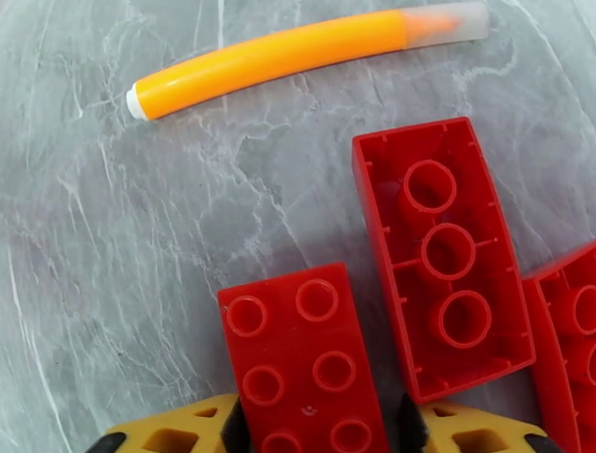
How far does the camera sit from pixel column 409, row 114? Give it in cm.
The camera is 11.2 cm from pixel column 409, row 114.
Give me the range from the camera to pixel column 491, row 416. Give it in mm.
Pixel column 491, row 416 sits about 68 mm away.
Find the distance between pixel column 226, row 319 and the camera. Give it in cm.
Approximately 8.4 cm.
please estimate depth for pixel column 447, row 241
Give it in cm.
Pixel column 447, row 241 sits about 8.5 cm away.
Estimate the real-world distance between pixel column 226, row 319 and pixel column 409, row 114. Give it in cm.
Close to 8.3 cm.
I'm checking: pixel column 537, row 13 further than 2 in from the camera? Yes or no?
Yes.
